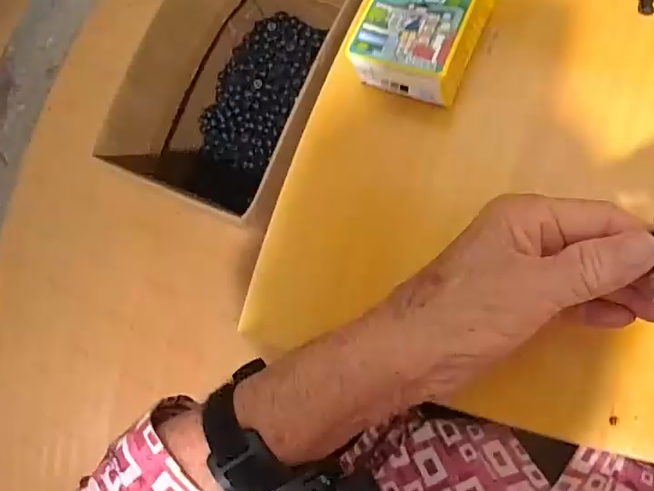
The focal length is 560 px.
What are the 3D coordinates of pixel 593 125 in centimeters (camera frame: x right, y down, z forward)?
(15.6, -7.5, 30.2)

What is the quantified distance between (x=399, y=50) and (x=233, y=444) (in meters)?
0.221

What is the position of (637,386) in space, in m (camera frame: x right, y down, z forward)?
(0.171, 0.081, 0.271)

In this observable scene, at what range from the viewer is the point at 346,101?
1.128ft

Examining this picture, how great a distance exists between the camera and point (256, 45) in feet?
2.939

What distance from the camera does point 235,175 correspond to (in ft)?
2.967

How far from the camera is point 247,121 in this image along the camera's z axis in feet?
2.918

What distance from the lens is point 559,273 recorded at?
20.0 cm

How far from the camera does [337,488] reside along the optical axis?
25.5 centimetres

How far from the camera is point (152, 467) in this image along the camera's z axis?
252 millimetres

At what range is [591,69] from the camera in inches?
12.12

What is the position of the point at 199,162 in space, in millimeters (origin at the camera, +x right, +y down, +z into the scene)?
(-223, -138, 929)

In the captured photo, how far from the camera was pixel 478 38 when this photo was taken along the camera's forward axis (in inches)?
12.88
